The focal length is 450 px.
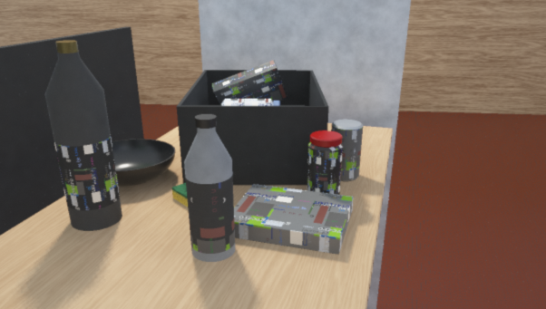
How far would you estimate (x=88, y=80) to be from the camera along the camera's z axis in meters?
0.721

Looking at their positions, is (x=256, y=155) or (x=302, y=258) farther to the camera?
(x=256, y=155)

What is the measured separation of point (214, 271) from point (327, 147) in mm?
315

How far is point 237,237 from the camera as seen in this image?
2.483 feet

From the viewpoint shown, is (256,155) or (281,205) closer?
(281,205)

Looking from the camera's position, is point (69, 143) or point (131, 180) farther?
point (131, 180)

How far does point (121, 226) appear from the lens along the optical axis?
2.615 ft

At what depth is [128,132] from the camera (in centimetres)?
150.9

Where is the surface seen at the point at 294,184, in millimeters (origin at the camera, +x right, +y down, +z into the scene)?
(45, 63, 960)

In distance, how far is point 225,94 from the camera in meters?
1.115

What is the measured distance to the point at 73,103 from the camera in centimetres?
70.4

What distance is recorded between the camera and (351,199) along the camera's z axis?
2.706 ft

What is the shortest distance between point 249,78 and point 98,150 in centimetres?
45.6

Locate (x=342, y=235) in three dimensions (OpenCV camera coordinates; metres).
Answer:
(0.112, 0.130, 0.729)

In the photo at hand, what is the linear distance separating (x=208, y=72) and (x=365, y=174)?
1.758 ft

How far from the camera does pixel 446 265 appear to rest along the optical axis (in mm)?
2024

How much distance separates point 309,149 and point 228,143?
0.174 metres

